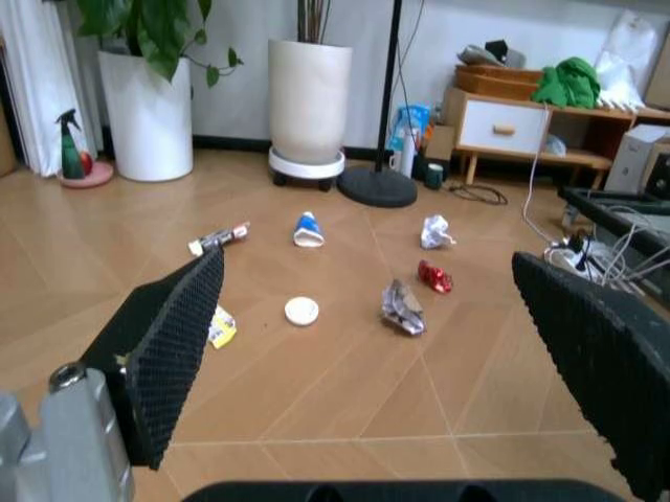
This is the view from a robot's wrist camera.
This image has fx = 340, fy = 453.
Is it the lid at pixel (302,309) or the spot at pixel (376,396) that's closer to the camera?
the spot at pixel (376,396)
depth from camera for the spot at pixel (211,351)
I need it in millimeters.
821 mm
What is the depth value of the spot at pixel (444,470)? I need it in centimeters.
65.1 cm
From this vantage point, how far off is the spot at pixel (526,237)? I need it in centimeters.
150.3 cm
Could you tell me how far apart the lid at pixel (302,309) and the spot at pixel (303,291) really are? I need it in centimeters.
9.4 cm
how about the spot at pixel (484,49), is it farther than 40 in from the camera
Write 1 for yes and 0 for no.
1
